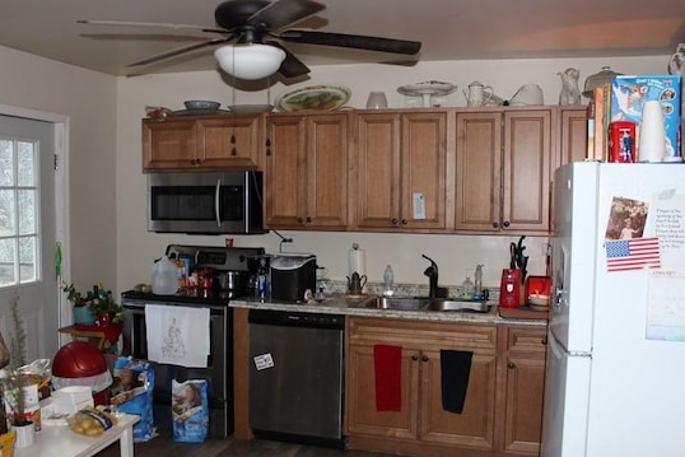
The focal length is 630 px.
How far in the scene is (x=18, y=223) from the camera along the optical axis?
4028 millimetres

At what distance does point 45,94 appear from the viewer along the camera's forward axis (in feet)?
13.6

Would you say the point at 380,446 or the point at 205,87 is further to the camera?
the point at 205,87

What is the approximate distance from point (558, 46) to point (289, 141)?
172 centimetres

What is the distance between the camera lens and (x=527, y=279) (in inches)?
154

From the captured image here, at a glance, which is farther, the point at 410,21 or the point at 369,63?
the point at 369,63

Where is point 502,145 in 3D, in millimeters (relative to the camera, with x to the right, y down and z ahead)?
(948, -492, 3805)

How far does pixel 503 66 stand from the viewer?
416 centimetres

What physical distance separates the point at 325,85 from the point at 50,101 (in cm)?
186

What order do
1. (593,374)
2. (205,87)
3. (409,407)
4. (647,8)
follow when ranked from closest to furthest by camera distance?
(593,374), (647,8), (409,407), (205,87)

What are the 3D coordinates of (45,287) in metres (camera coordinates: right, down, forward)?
(-2.03, 0.40, 4.23)

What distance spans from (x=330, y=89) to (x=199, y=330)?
68.2 inches

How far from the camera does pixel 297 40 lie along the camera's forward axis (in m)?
2.38

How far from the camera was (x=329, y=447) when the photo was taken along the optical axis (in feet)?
12.4

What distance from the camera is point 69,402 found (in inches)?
92.6

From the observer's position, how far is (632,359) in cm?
198

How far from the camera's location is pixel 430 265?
4244 mm

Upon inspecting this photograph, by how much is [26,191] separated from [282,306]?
1882mm

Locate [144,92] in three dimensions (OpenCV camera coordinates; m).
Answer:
(-1.52, -1.04, 4.79)

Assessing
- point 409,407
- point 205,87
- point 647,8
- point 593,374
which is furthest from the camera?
point 205,87

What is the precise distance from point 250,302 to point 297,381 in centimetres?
56

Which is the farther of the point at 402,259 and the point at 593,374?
the point at 402,259

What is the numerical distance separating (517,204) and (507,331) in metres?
0.77
